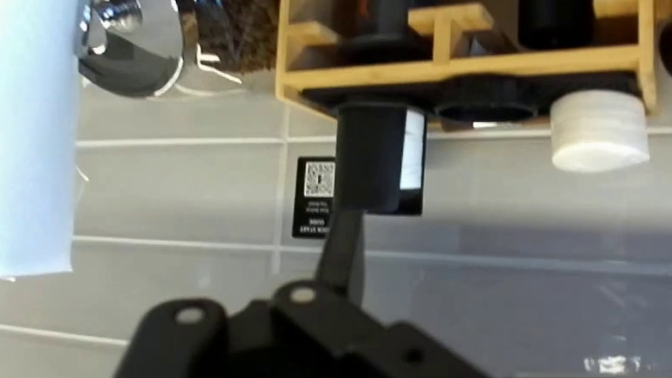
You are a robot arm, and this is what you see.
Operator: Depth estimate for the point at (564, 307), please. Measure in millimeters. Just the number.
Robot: 472
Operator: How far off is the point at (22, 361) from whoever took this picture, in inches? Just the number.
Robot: 28.9
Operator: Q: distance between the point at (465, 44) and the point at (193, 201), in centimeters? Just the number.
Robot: 34.7
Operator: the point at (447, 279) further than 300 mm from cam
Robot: Yes.
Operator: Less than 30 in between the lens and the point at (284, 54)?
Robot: Yes.
